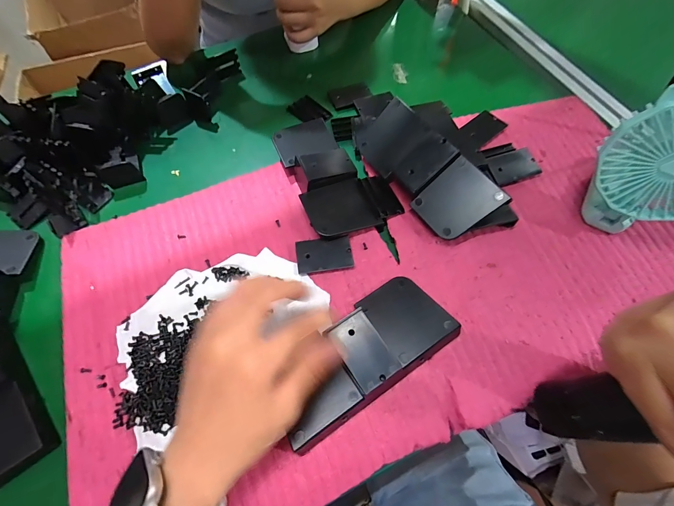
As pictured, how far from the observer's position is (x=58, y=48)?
1115 mm

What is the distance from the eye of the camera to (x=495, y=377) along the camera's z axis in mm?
275

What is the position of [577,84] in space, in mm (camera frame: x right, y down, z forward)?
(326, -229, 435)

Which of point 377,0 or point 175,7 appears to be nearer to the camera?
point 175,7

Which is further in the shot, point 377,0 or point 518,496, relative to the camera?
point 377,0

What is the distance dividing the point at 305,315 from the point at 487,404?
6.61 inches

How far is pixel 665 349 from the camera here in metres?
0.129

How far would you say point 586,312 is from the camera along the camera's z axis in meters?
0.293

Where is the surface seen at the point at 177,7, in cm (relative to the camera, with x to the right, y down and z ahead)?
(-19.1, -29.4, 38.4)

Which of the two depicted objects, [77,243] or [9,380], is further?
[77,243]

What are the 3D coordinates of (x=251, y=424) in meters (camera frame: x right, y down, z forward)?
(-0.052, 0.104, 0.194)

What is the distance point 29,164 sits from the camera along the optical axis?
1.199 feet

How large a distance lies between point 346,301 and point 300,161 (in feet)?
0.513

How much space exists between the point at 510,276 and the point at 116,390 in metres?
0.374

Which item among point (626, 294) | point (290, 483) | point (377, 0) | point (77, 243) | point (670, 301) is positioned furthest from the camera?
point (377, 0)

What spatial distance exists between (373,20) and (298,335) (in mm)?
527

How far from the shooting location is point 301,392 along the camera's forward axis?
212mm

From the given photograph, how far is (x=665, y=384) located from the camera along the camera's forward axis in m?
0.130

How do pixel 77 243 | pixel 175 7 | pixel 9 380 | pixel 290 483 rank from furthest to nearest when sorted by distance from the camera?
pixel 175 7 > pixel 77 243 > pixel 9 380 > pixel 290 483

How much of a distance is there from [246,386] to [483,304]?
0.738ft

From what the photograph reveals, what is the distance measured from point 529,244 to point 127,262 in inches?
16.28

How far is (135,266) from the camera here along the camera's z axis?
331 millimetres

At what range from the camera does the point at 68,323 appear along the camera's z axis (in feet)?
1.006
